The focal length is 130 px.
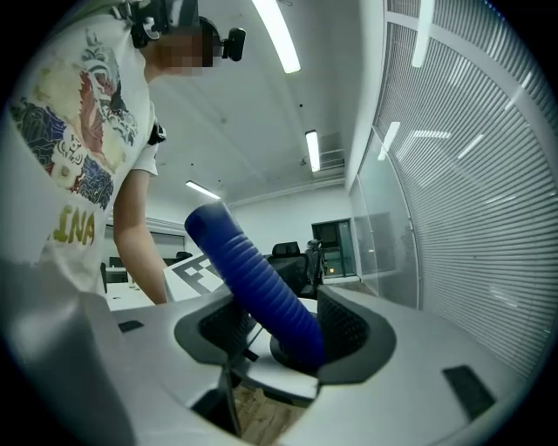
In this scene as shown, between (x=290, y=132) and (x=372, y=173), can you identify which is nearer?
(x=372, y=173)

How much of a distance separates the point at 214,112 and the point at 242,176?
2207 millimetres

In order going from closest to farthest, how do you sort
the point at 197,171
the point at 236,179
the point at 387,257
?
the point at 387,257, the point at 197,171, the point at 236,179

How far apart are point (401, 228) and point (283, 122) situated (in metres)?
2.947

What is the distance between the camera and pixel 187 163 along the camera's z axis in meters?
3.013

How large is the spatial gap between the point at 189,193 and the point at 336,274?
5.905 meters

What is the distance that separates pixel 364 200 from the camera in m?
2.404

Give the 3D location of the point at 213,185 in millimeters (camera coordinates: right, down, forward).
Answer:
(-2411, -1286, 4210)

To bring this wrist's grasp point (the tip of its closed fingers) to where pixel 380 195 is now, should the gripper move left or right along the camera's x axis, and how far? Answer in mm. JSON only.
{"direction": "right", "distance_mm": 1435}

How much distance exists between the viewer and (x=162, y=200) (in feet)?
11.639

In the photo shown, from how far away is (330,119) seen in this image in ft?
8.157

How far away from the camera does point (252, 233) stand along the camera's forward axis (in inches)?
178.83

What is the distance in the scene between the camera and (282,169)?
4061mm

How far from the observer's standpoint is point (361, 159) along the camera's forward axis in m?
1.997

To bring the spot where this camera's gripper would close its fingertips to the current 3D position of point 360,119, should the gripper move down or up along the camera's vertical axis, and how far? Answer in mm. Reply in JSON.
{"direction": "up", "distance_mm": 1596}

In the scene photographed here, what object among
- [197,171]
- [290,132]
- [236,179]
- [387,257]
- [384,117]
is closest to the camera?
[384,117]

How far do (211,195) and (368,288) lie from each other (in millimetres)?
5050

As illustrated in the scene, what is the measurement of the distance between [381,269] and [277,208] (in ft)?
11.218

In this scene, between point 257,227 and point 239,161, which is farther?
point 257,227

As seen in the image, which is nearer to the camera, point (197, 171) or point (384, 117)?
point (384, 117)

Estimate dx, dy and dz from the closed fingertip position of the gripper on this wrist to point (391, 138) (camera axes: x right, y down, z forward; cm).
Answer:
(115.9, -92.7, 89.5)

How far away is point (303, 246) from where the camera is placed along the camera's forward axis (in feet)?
13.063

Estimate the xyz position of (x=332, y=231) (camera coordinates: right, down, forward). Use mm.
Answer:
(1604, 306, 3971)

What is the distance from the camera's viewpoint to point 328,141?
3125mm

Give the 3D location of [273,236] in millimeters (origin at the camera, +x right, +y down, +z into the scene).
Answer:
(-280, 495, 4308)

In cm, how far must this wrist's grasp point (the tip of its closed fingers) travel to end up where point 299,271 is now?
146.5

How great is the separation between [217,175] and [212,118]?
6.344 feet
